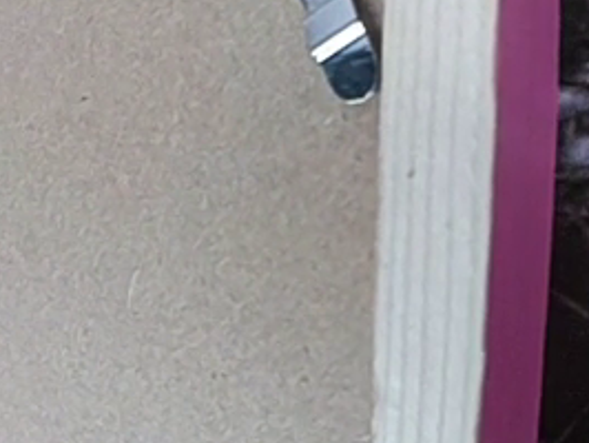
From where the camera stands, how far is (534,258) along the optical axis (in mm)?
85

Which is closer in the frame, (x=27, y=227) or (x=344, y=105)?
(x=344, y=105)

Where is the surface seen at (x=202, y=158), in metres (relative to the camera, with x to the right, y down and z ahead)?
(-0.015, -0.010, 0.123)

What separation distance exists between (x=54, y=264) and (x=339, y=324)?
71mm

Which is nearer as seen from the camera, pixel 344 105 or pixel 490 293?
pixel 490 293

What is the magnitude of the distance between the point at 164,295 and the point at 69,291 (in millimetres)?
29

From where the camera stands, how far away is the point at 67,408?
152mm

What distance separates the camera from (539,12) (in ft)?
0.272

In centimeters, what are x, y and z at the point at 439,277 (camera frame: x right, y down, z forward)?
(1.6, 0.6, 8.2)

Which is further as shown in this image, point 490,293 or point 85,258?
point 85,258

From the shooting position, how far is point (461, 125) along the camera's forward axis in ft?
0.262

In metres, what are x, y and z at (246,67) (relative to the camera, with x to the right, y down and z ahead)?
(-0.008, -0.024, 0.116)

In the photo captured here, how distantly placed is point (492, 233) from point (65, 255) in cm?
9.7

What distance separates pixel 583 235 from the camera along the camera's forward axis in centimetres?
9.0

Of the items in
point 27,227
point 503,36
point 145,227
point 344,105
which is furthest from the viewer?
point 27,227

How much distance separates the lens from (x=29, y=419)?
0.532 ft

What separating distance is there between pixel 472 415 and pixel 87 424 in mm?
94

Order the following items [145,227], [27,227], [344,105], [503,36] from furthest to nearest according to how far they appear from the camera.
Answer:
[27,227] → [145,227] → [344,105] → [503,36]

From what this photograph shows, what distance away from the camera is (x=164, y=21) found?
0.419 feet

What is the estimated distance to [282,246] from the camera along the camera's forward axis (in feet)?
0.371

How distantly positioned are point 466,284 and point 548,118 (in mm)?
23

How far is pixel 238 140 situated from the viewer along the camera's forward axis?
0.118 m

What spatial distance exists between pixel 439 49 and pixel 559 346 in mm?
41
